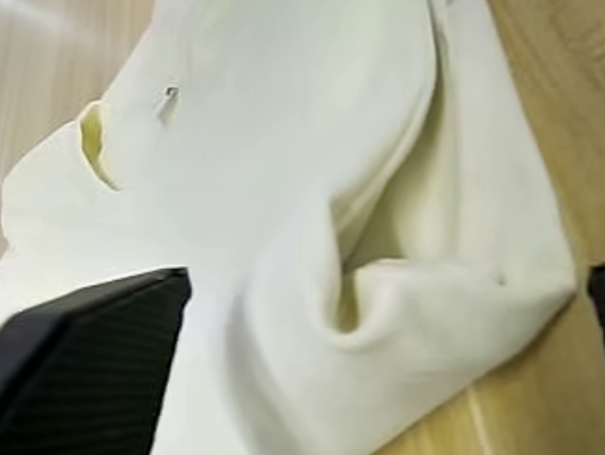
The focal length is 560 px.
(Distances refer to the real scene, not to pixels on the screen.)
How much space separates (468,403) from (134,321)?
0.07 meters

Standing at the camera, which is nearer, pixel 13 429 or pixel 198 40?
pixel 13 429

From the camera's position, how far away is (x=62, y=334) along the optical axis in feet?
0.23

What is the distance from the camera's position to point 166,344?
9.6 cm

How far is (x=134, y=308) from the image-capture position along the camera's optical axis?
0.09 meters

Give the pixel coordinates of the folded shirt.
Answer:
(309, 159)

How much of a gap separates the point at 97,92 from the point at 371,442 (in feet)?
0.97

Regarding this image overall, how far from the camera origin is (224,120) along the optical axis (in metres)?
0.22

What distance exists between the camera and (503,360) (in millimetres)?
105

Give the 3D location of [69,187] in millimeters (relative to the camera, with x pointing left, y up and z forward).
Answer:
(115, 20, 300)

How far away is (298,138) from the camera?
172 millimetres

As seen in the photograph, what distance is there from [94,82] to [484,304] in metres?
0.33

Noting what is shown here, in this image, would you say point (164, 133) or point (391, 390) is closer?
point (391, 390)

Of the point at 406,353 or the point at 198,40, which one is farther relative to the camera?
the point at 198,40

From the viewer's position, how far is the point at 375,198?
0.13 m

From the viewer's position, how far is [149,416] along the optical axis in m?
0.09

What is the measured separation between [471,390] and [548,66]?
0.07 meters

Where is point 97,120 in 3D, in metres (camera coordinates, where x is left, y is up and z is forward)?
(0.101, 0.054, 0.296)
